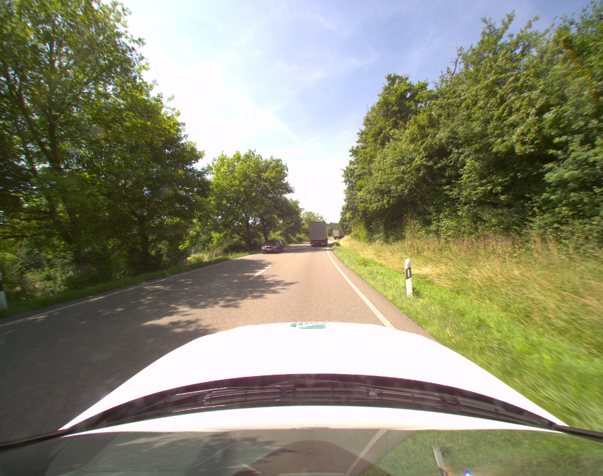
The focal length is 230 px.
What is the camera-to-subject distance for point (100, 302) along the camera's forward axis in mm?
5788

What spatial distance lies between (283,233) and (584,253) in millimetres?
48331

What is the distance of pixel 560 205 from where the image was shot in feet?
19.8

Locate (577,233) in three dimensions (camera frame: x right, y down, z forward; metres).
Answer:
(6.83, -0.08, 5.67)

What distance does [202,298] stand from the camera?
594cm

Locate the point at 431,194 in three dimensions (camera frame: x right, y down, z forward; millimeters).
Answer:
(6658, -2204, 11976)

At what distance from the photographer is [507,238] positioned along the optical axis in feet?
24.0

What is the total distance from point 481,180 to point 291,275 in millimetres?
7904

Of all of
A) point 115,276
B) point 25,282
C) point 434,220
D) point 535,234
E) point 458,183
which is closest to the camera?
point 535,234

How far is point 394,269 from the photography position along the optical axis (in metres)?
9.98

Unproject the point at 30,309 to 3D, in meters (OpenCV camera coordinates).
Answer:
(-6.38, 1.67, 5.24)

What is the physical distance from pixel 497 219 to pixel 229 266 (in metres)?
12.4

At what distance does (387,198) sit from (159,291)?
48.1ft

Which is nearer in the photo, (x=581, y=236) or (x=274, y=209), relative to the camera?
(x=581, y=236)

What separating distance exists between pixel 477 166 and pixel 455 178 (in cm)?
259

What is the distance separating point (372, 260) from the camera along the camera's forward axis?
13.0 meters

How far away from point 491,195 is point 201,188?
15.6 meters

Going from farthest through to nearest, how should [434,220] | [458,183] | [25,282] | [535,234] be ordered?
[25,282], [434,220], [458,183], [535,234]

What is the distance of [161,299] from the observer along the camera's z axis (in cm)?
582

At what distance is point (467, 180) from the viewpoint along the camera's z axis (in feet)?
28.8

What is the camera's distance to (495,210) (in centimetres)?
844

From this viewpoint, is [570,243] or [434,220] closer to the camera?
[570,243]

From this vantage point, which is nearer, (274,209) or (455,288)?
(455,288)
